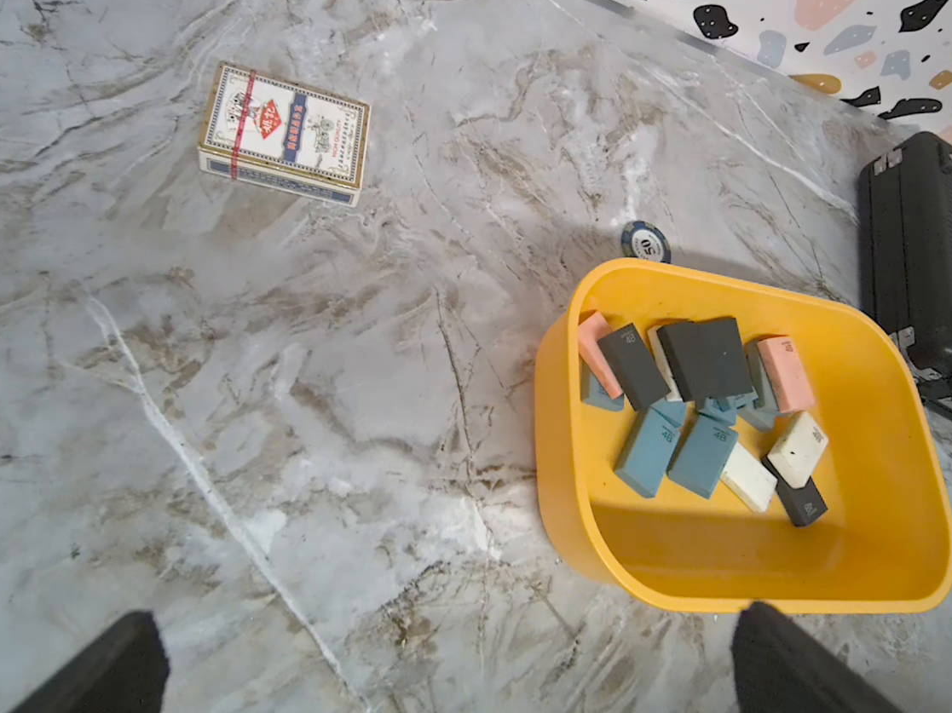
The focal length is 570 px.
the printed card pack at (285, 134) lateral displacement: 9.2 centimeters to the left
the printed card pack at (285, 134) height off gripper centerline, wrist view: 2.5 centimeters up
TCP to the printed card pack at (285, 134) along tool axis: 26.9 centimeters
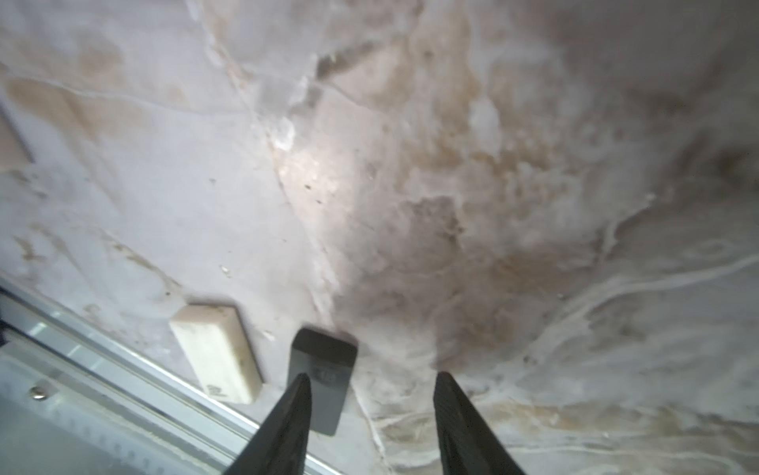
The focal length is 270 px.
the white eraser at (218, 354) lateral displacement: 6.3 centimeters to the left
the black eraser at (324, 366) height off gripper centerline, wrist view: 0.2 centimeters up
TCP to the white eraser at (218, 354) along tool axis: 1.3 centimeters
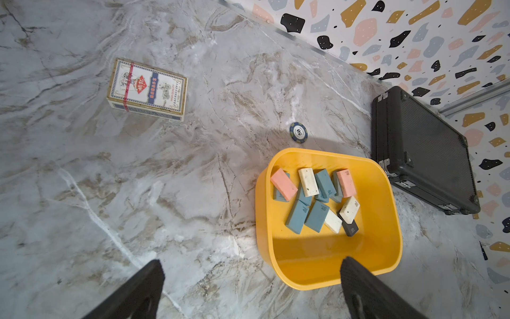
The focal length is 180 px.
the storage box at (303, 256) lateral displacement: 8.0 centimeters to the right
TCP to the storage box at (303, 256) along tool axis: 12.9 centimeters
